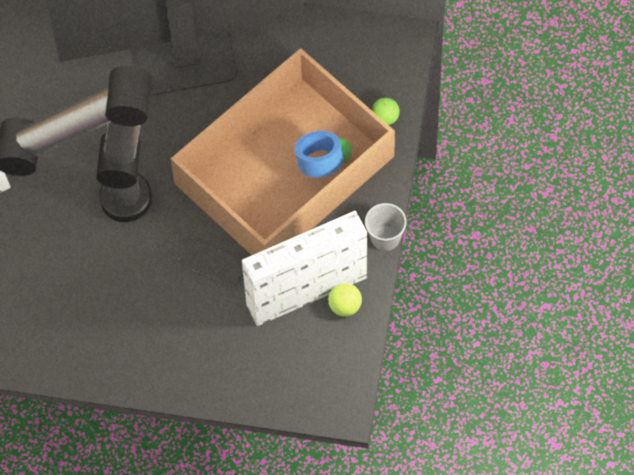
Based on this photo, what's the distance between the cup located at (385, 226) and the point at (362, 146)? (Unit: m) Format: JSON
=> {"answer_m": 0.21}
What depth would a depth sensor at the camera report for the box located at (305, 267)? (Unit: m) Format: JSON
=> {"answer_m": 5.24}
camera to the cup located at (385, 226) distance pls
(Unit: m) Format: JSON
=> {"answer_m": 5.48}
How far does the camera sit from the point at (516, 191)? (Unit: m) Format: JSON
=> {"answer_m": 6.29}
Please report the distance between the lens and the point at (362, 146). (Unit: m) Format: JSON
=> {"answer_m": 5.57}
